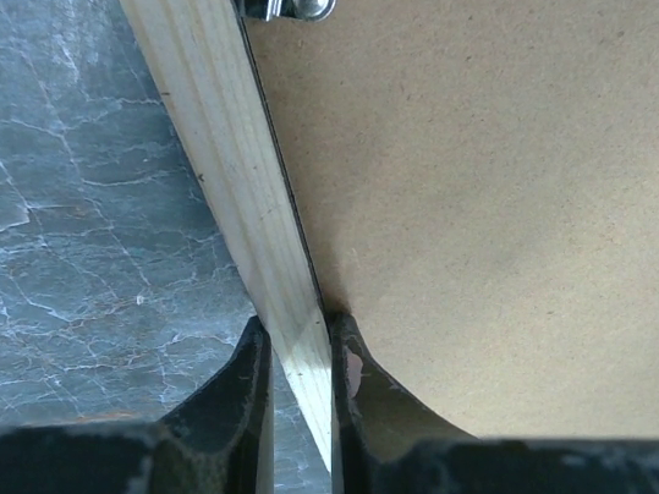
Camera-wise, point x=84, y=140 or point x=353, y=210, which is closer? point x=84, y=140
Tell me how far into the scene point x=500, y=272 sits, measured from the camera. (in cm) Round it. 16
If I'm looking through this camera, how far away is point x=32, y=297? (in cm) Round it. 14
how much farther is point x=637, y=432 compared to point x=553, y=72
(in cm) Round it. 15
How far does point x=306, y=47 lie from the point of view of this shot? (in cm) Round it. 10
